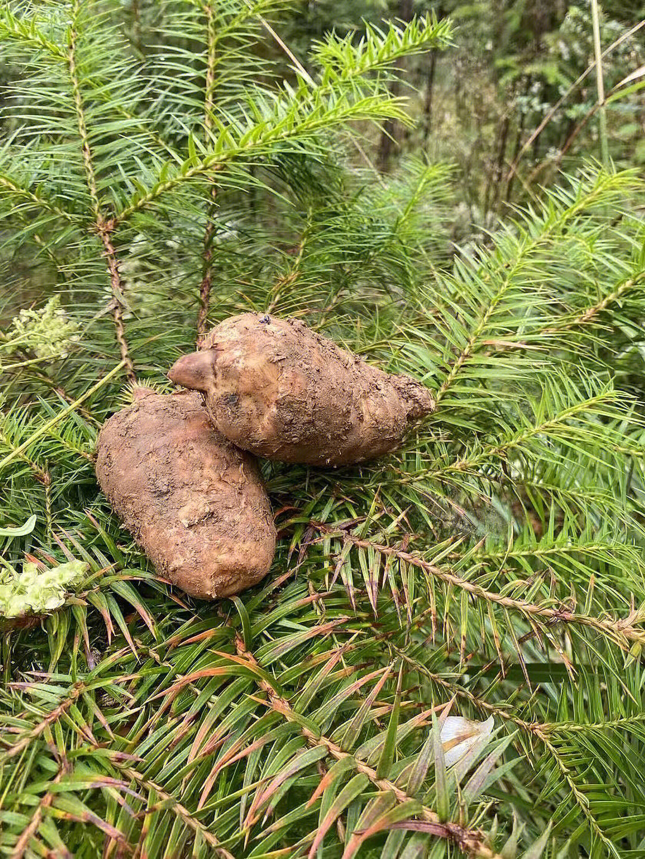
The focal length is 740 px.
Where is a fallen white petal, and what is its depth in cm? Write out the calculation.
Position in the image: (462, 736)
Endpoints: (443, 750), (491, 715)
Span in the image = √((491 - 443)² + (750 - 715)²) = 59 px
True span ≈ 2.3 cm
Depth = focal length × true span / span in the image = 740 × 2.3 / 59 = 28.8 cm
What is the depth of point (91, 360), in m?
0.39
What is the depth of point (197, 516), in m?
0.31
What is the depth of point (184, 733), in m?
0.29
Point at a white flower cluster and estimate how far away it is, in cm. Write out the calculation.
Position in the image: (45, 330)
Endpoints: (12, 325), (79, 335)
Span in the image = √((79 - 12)² + (335 - 325)²) = 68 px
True span ≈ 3.3 cm
Depth = focal length × true span / span in the image = 740 × 3.3 / 68 = 35.9 cm
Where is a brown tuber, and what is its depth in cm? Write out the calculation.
Position in the image: (300, 393)
Endpoints: (178, 360), (431, 411)
Span in the image = √((431 - 178)² + (411 - 360)²) = 258 px
True span ≈ 11.0 cm
Depth = focal length × true span / span in the image = 740 × 11.0 / 258 = 31.6 cm
